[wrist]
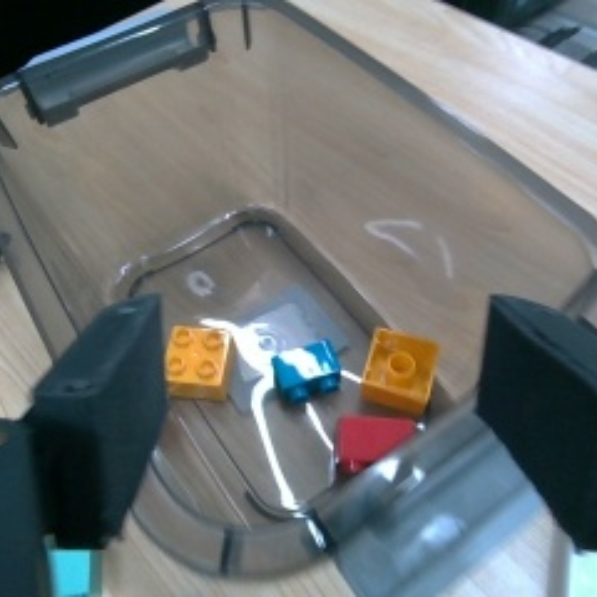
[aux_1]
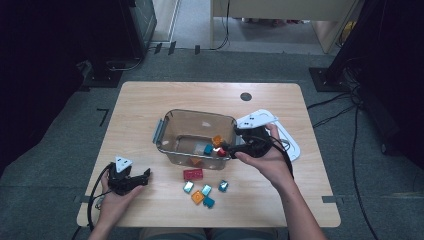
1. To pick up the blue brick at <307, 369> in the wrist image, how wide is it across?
24 millimetres, roughly.
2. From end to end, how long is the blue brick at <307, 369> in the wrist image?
I'd guess 35 millimetres.
